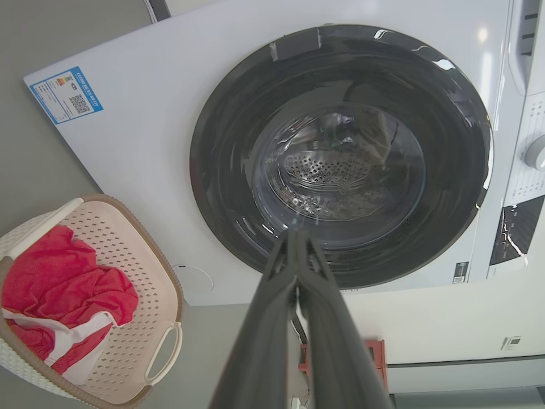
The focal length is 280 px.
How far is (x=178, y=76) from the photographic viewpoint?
45.6 cm

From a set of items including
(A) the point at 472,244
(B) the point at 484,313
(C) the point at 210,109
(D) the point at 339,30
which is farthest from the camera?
(B) the point at 484,313

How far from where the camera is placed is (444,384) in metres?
1.898

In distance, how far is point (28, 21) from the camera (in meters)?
0.516

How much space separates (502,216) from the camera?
21.28 inches

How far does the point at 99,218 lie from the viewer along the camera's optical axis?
0.501 meters

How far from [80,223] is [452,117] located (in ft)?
2.086

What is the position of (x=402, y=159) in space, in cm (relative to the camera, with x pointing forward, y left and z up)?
(49.9, -23.8, 8.4)

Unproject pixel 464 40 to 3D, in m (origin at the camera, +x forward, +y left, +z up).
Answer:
(0.371, -0.269, 0.233)

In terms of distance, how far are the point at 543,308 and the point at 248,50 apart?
1.918 meters

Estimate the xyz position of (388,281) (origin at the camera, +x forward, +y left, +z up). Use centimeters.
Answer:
(58.9, -25.4, -16.9)

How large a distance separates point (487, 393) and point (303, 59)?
2703 mm

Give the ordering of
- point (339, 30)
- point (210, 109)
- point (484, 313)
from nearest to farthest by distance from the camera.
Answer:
point (339, 30) < point (210, 109) < point (484, 313)

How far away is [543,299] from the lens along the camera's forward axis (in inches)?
50.32

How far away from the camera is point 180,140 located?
0.506m

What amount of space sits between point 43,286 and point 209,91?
0.397 meters

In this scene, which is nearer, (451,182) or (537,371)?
(451,182)

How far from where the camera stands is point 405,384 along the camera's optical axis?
1971 mm

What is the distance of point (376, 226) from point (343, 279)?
13.9 centimetres

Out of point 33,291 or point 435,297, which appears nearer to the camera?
point 33,291

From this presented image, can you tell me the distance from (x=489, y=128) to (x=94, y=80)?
2.069 ft

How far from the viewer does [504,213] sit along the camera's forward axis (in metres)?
0.539
